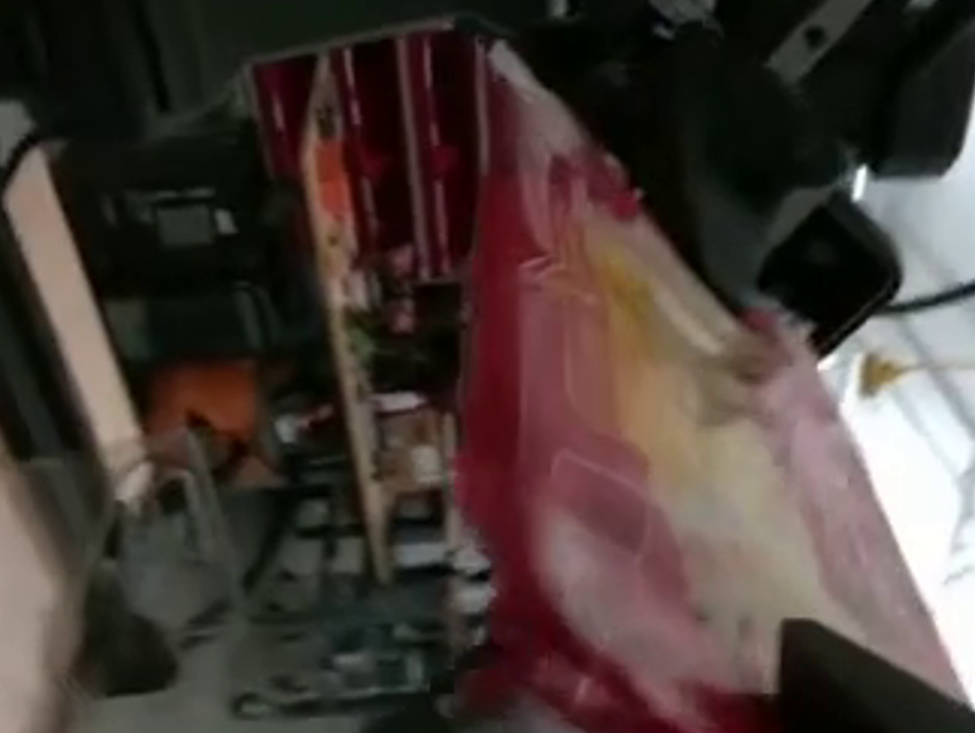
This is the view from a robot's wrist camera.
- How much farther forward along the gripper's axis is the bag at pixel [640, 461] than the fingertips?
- Looking down the gripper's axis, the fingertips are behind the bag at pixel [640, 461] by 0.5 inches.
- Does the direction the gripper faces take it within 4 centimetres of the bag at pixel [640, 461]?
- Yes
